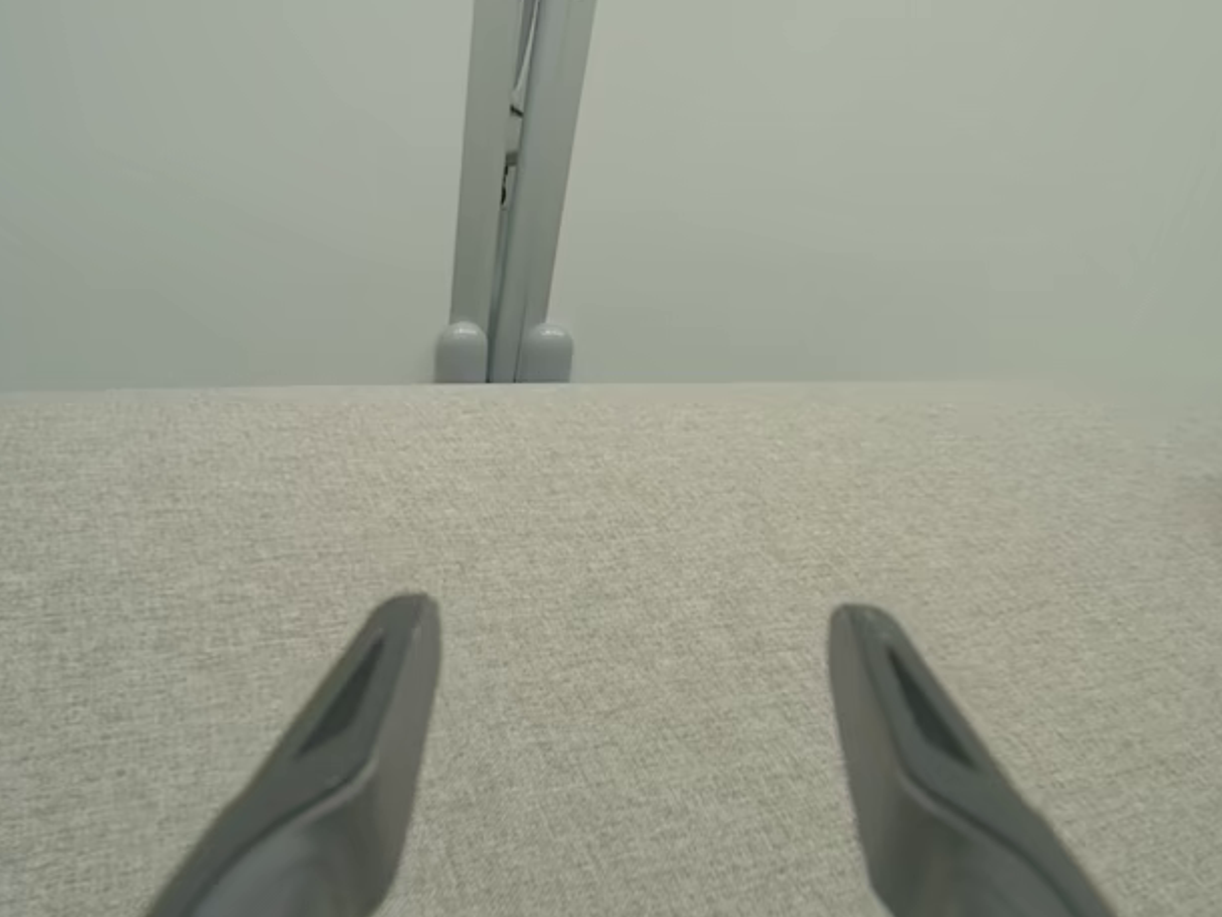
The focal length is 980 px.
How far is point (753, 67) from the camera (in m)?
0.698
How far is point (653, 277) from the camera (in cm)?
77.2
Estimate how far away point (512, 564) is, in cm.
26.8
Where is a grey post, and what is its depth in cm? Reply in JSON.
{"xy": [518, 133], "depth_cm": 67.5}
